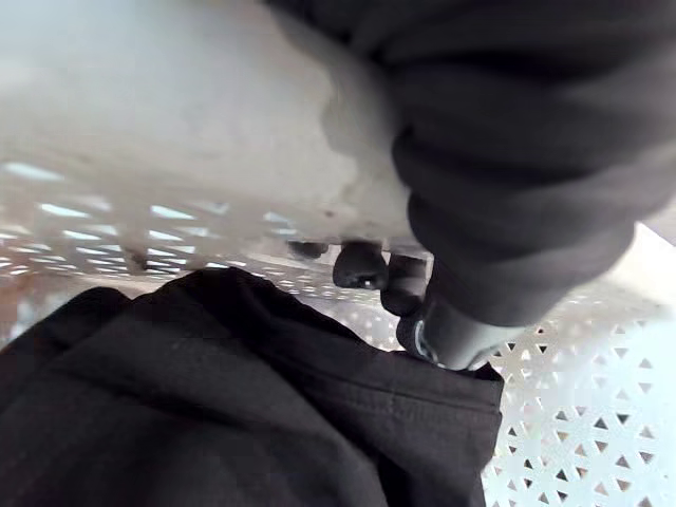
| sensor-to-black garment at <211, 411> distance | 0.077 m. |
| the point at <57, 179> distance from lens | 0.067 m. |
| shallower of the point at <481, 176> and the point at <435, 425> | The point at <481, 176>. |
| the point at <155, 477> range from camera | 0.063 m. |
| estimated depth of the point at <162, 342> | 0.083 m. |
| depth of the point at <40, 440> | 0.064 m. |
| depth of the point at <271, 245> | 0.110 m. |
